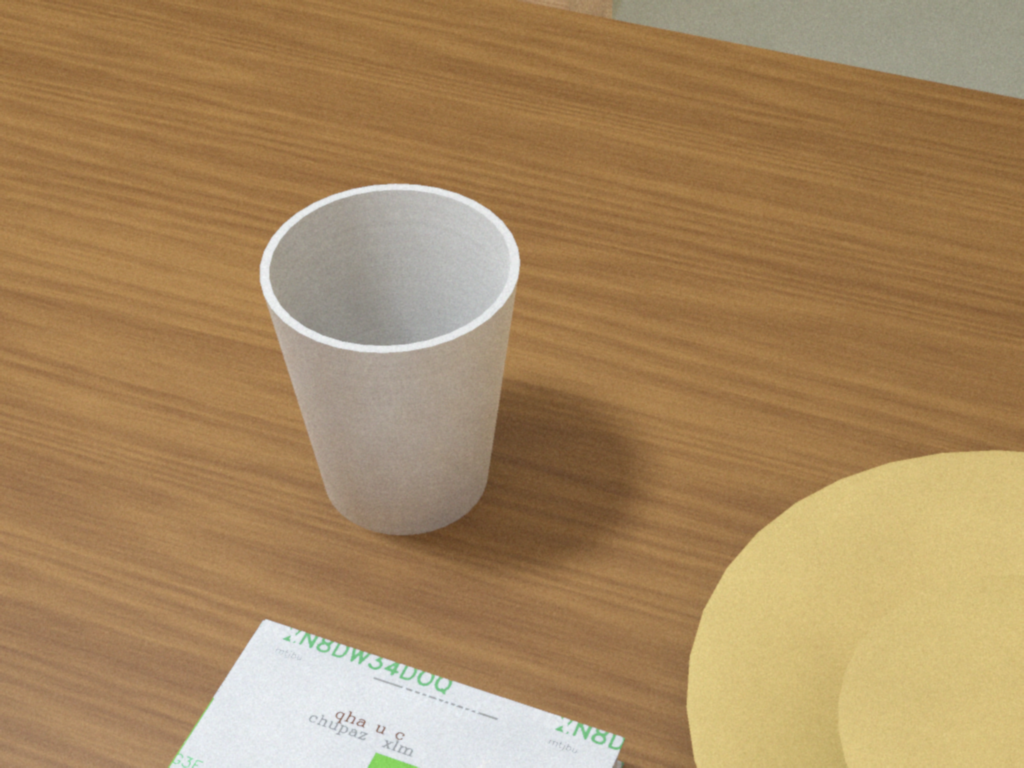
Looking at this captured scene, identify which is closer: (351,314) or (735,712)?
(735,712)

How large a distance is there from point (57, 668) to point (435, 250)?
197 millimetres

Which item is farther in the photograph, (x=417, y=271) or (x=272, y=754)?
(x=417, y=271)

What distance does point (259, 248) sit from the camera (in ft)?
2.64

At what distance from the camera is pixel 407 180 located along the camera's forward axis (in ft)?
2.75

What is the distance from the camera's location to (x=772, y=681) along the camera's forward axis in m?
0.62

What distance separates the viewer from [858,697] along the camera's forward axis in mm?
626

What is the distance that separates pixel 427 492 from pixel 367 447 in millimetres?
34

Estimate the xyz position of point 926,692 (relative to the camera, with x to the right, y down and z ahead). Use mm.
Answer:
(138, 103, 628)

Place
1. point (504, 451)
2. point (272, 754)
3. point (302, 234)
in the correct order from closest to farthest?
point (272, 754), point (302, 234), point (504, 451)

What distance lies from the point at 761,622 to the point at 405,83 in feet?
1.20

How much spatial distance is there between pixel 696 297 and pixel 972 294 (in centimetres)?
11.4

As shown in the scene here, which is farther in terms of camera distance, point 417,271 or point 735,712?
point 417,271

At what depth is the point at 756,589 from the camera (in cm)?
64.8

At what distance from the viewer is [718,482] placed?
703 millimetres

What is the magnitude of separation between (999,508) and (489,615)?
0.616 feet

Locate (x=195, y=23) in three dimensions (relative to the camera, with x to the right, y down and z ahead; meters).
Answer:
(-0.157, -0.179, 0.933)

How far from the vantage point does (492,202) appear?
82.6cm

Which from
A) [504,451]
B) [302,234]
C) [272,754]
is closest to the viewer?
[272,754]

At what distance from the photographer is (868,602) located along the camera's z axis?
0.65 meters

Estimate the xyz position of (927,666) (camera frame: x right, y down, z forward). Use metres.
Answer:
(0.140, 0.095, 0.635)

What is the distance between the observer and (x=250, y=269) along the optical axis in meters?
0.80

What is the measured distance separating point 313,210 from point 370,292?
0.149 feet
